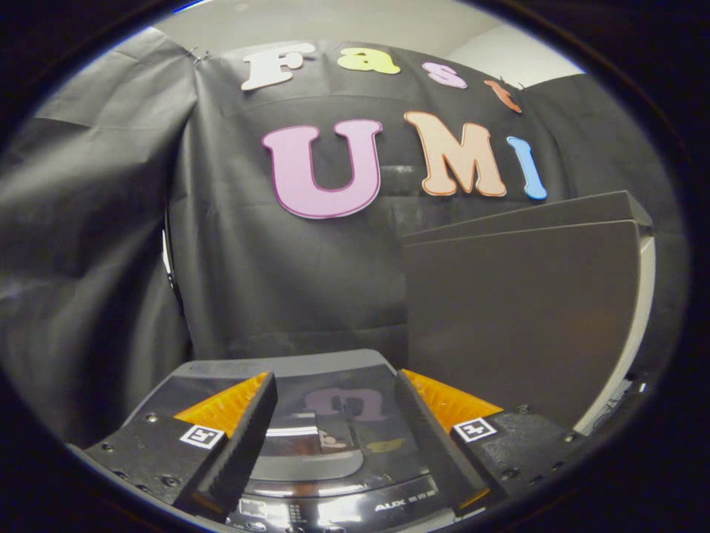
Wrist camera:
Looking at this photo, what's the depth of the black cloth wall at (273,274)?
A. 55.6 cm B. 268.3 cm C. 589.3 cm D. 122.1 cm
A. 55.6 cm
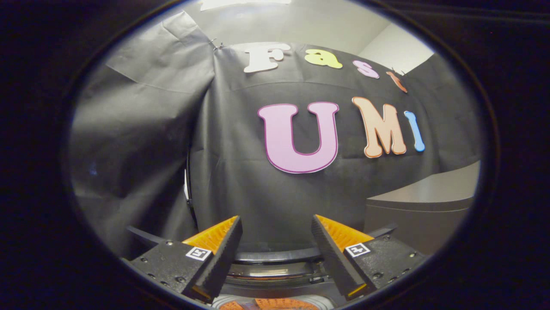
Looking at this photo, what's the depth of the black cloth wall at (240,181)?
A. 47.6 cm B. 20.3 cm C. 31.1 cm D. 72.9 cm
A. 47.6 cm
